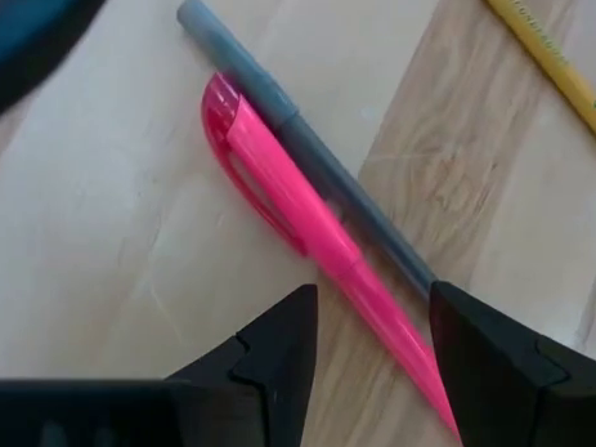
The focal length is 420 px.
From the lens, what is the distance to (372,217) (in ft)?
0.402

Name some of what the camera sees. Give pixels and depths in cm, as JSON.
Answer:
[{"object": "yellow pencil", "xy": [594, 108], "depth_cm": 13.2}]

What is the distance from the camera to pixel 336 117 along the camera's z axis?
4.94 inches

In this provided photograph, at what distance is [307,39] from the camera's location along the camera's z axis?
0.126 metres

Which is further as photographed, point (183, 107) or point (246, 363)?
point (183, 107)

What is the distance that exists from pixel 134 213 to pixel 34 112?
0.036 m

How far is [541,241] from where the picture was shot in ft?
0.429

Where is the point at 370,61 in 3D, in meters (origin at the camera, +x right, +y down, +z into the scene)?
(0.022, -0.050, 0.128)

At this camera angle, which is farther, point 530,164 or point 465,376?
point 530,164

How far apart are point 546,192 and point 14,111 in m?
0.159

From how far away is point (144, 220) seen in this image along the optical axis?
11.8cm

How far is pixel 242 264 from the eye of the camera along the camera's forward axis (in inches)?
4.72

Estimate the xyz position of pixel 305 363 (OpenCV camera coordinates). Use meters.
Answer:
(0.002, 0.028, 0.084)

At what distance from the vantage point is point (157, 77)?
0.120 m

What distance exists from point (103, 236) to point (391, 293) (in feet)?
0.269

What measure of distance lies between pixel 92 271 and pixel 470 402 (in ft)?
0.322

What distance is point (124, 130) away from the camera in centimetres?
11.9
